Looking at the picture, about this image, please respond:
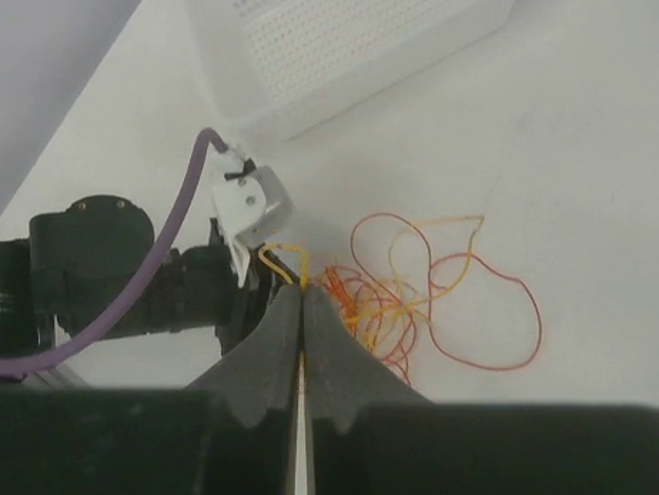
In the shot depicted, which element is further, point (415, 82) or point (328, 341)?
point (415, 82)

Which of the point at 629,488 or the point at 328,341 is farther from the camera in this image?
the point at 328,341

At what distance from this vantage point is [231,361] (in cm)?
9.2

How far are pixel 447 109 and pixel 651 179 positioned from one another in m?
0.20

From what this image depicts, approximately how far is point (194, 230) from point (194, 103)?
181mm

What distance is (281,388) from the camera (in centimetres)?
8.1

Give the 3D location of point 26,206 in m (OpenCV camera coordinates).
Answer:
(-0.416, -0.058, 0.745)

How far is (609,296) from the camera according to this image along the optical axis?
0.47 meters

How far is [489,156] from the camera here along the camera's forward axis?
54.7cm

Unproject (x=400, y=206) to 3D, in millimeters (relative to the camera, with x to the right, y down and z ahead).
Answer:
(71, -43, 559)

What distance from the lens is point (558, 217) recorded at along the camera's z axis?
50.8cm

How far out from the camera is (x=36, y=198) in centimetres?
74.4

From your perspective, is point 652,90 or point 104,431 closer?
point 104,431

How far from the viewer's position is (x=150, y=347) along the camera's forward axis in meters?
0.60

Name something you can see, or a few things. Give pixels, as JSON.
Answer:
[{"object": "yellow strand", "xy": [285, 256]}, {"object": "cables", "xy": [417, 294]}]

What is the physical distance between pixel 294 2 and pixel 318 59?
4.01 inches

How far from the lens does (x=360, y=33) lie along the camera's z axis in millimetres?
643

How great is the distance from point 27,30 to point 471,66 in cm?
61.2
